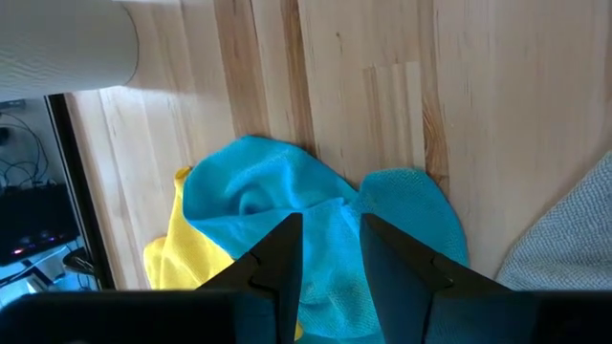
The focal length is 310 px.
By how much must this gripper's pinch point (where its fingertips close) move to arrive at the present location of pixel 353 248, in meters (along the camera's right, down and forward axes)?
(0.025, 0.038, 0.131)

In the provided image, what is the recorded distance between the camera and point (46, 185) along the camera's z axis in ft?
8.834

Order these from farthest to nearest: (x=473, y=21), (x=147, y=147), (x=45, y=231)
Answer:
(x=45, y=231) > (x=147, y=147) > (x=473, y=21)

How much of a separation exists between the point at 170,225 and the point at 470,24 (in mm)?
343

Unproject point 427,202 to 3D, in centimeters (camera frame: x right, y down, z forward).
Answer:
(8.4, 1.9, 21.6)

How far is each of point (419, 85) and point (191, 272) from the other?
29.4cm

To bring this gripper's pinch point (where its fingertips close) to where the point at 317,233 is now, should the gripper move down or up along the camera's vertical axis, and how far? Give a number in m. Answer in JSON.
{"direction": "down", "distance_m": 0.029}

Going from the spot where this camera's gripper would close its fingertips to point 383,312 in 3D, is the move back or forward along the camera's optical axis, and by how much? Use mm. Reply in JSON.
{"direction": "back", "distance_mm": 27}

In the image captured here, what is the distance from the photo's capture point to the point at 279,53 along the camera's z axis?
0.848ft

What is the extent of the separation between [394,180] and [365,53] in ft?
0.309

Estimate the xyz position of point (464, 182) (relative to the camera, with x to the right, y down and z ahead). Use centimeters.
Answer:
(10.6, 0.6, 21.0)

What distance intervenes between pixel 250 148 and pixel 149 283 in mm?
297

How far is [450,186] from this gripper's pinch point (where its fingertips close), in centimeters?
13.9

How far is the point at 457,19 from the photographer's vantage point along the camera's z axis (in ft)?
0.627

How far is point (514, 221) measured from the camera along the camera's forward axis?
0.200m

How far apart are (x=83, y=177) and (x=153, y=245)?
180 millimetres

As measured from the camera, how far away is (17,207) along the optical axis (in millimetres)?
2526

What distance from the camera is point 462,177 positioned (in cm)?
21.0

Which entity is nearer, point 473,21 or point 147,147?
point 473,21

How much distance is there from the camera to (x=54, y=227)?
267.8 cm

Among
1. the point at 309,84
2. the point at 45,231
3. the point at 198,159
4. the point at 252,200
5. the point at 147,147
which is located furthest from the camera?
the point at 45,231

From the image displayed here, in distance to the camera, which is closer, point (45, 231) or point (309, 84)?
point (309, 84)

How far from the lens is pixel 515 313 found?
3.9 centimetres

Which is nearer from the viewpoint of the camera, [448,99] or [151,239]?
[448,99]

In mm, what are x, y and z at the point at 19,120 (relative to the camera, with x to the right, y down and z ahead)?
(-2568, -480, 2724)

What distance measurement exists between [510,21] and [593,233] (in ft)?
0.430

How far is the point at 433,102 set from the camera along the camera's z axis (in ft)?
0.684
